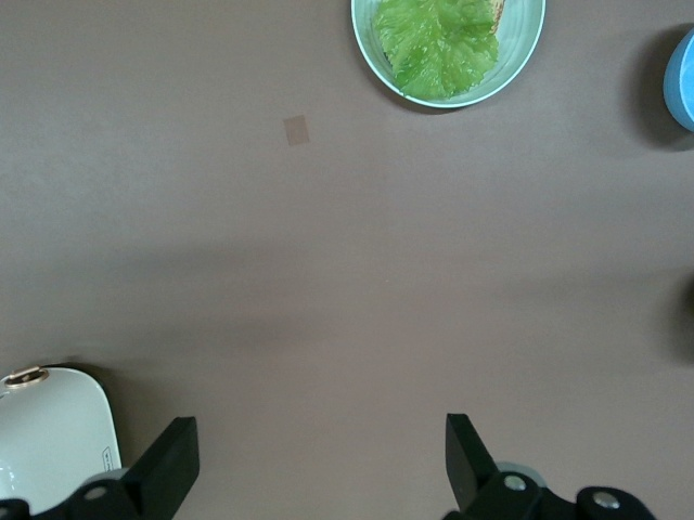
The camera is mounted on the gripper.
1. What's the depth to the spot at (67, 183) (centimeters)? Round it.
47
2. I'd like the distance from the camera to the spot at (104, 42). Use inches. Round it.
17
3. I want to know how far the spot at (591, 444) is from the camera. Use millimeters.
554
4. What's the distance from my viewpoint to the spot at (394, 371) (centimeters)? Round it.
53
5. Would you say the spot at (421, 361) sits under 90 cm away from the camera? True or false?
True
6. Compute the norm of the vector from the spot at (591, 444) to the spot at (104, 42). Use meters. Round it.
0.76
